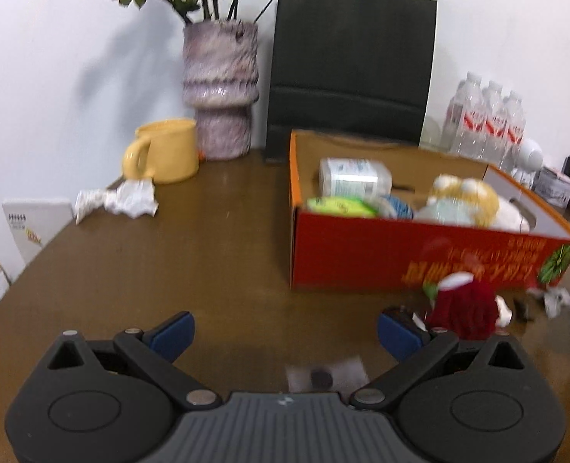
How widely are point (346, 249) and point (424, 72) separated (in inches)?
14.23

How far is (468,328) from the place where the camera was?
0.505 feet

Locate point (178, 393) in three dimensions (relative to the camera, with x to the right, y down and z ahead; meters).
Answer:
(-0.026, 0.039, 0.058)

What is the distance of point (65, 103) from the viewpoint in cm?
50.6

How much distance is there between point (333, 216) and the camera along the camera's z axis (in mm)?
178

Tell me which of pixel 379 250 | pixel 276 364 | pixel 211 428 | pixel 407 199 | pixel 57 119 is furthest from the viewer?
pixel 57 119

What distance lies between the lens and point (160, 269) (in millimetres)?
233

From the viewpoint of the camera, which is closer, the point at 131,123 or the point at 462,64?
the point at 462,64

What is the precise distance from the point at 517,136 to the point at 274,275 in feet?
1.993

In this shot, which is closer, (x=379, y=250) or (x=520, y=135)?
(x=379, y=250)

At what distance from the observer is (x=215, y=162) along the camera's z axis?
465mm

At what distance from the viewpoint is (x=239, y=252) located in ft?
0.853

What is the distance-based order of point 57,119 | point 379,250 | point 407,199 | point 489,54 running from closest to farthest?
point 379,250
point 407,199
point 489,54
point 57,119

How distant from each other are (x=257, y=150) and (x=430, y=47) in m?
0.362

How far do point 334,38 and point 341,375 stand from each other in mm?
437

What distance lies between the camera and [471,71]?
0.443 metres

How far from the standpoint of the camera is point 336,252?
195 mm

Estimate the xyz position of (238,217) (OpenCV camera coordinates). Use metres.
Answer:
(-0.051, -0.016, 0.314)

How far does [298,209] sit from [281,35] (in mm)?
337

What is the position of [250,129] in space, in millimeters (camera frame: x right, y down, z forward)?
(-62, -185, 493)

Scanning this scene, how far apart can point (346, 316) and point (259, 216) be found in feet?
0.515

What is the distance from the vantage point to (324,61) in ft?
1.260

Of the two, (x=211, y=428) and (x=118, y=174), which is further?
(x=118, y=174)
